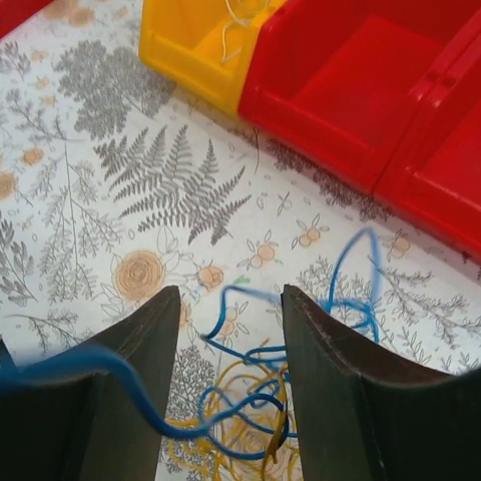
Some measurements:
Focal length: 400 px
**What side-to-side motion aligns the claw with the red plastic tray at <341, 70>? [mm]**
92 millimeters to the right

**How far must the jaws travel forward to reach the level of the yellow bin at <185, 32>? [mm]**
approximately 302 millimeters

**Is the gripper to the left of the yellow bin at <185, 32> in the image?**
no

